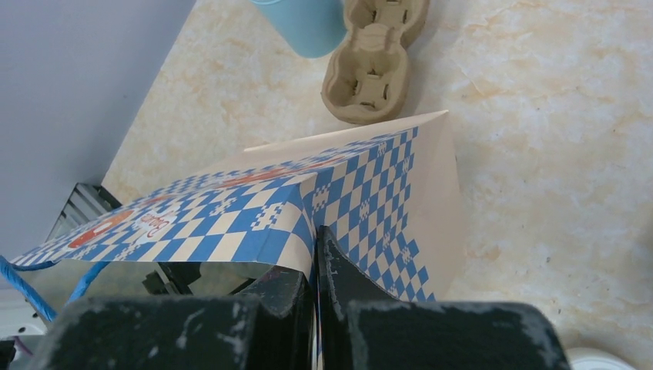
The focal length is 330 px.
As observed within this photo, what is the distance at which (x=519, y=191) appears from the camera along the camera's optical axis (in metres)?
0.400

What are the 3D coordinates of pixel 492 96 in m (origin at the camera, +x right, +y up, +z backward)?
(0.213, 0.116, -0.426)

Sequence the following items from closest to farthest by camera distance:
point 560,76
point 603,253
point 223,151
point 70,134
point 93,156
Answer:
point 603,253 → point 560,76 → point 223,151 → point 70,134 → point 93,156

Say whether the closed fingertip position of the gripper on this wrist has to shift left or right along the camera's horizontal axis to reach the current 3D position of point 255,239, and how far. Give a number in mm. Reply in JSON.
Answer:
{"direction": "left", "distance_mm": 20}

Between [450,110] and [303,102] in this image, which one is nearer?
[450,110]

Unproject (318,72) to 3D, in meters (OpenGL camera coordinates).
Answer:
(-0.013, 0.182, -0.527)

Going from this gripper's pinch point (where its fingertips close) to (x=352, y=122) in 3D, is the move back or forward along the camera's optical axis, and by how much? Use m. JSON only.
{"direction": "forward", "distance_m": 0.284}

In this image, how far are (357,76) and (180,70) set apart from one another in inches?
14.84

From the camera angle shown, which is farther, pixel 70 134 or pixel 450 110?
pixel 70 134

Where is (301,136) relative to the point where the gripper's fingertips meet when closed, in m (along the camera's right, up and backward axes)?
(-0.036, 0.101, -0.374)

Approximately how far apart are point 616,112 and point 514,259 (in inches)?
7.96

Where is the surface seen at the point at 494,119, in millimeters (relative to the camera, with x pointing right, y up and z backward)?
(214, 87, -421)

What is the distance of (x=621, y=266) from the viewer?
0.354 metres

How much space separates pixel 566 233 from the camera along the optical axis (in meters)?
0.376

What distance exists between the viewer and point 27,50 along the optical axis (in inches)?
20.88

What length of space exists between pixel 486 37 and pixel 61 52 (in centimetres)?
68.3

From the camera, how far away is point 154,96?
65.7 centimetres

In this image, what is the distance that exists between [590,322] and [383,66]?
0.380m

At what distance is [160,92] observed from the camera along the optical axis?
651mm

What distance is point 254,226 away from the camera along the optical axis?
0.385 ft

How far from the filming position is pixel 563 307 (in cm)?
36.8

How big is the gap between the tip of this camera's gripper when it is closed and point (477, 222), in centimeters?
32.6

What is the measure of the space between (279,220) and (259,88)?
1.621 feet

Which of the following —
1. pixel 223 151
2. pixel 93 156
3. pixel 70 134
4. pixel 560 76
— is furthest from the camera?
pixel 93 156

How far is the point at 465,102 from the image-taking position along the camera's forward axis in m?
0.437

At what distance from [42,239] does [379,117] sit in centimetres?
75.5
